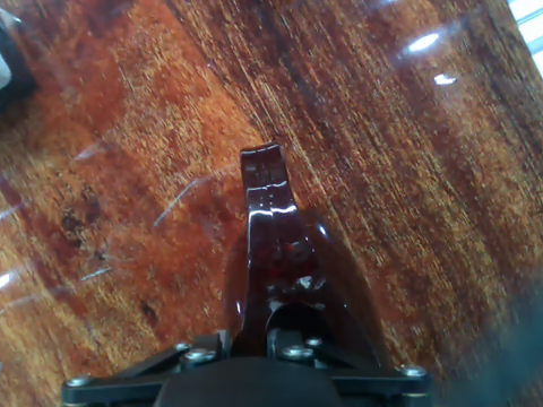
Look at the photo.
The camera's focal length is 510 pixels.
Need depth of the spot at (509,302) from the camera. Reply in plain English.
Its depth is about 38.9 centimeters.

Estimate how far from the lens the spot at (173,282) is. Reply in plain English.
Roughly 38.3 centimeters from the viewpoint.

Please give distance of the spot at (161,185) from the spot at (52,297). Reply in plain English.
Somewhere around 11.8 centimeters.

